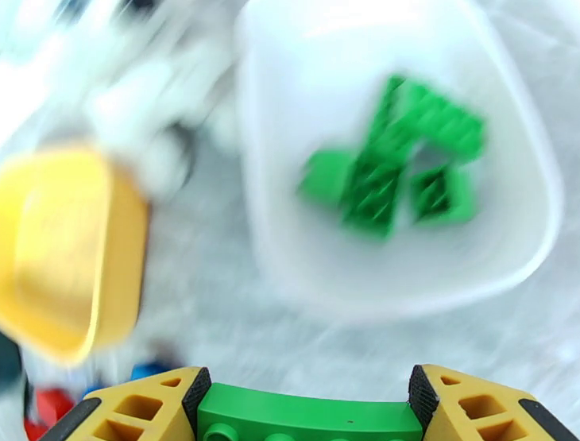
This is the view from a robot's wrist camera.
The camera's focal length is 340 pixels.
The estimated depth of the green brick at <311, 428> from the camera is 64 mm.
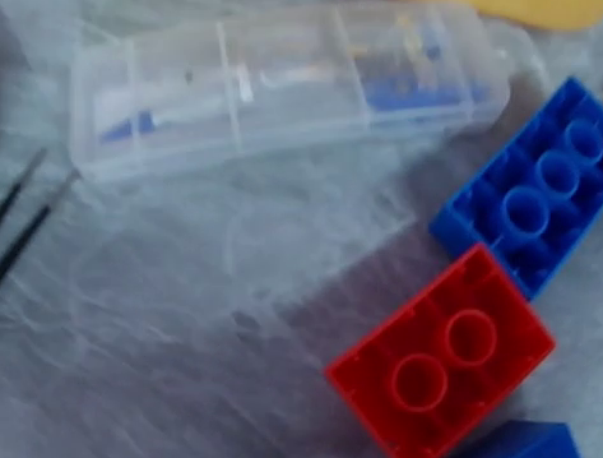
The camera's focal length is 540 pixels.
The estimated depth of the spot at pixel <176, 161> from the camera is 136 mm.
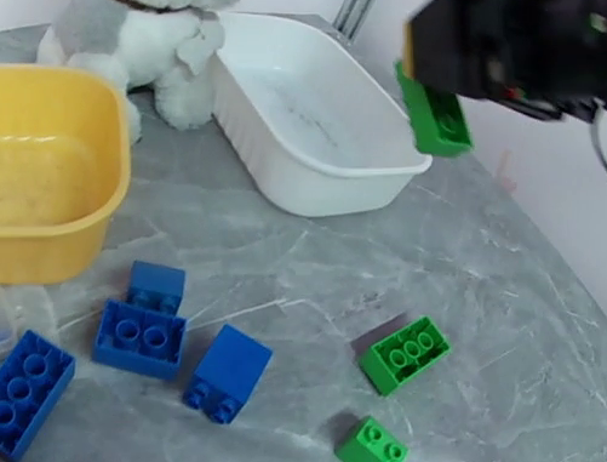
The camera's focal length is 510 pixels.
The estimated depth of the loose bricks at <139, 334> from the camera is 277 mm.
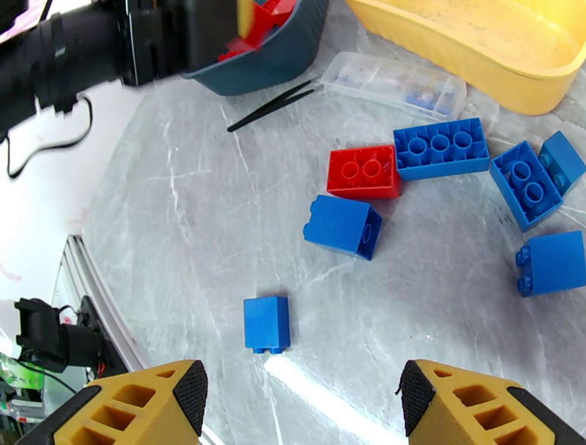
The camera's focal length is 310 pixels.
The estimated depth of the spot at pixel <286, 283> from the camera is 236 mm.
